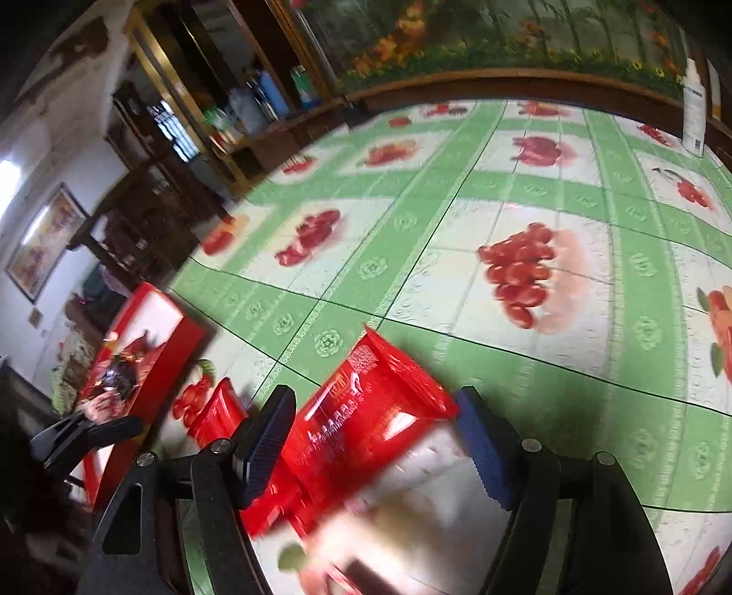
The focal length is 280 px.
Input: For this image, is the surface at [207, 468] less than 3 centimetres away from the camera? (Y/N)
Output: N
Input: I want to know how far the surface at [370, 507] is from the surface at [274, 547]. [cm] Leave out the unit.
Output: 6.9
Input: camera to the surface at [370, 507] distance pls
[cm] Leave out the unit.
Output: 11.7
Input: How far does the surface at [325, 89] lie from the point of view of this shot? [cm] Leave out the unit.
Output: 108.8
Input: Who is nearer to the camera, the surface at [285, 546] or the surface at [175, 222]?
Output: surface at [285, 546]
